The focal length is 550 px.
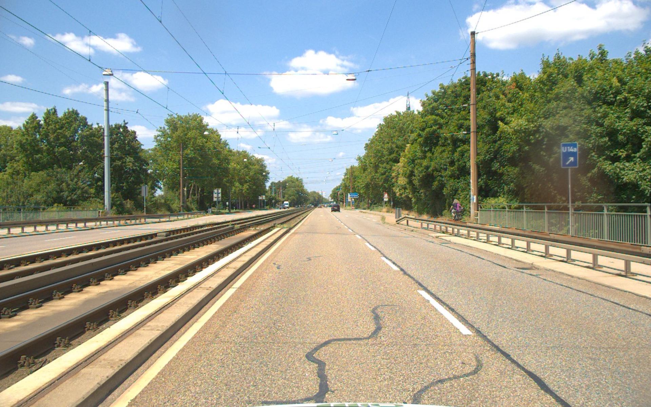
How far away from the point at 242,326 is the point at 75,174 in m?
50.1

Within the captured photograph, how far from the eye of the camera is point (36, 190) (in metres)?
48.9

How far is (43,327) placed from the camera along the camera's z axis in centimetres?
675

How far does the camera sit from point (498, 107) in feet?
107

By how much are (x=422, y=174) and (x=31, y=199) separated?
3357cm

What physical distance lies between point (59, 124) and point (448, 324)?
56106mm

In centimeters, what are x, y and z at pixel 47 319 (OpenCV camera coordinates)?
(-377, 151, 730)

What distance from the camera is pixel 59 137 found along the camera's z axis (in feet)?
174

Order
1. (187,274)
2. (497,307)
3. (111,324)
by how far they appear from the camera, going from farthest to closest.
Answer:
(187,274)
(497,307)
(111,324)

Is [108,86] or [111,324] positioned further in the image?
[108,86]

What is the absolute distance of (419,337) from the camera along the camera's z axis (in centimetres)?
626

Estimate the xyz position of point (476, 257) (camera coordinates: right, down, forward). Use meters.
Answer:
(4.09, 1.53, 15.35)

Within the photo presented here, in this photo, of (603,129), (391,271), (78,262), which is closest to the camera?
(391,271)

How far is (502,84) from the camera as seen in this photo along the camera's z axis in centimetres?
4311

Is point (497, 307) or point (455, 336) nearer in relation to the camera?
point (455, 336)

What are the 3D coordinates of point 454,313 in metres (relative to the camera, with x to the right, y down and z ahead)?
(1.71, 1.49, 7.57)

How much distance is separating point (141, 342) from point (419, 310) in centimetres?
394

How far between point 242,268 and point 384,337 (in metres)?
6.17

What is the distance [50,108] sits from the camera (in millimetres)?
54169

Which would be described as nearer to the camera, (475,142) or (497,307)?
(497,307)

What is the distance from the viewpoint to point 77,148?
5735 centimetres

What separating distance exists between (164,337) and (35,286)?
489cm

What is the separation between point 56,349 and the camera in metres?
5.44
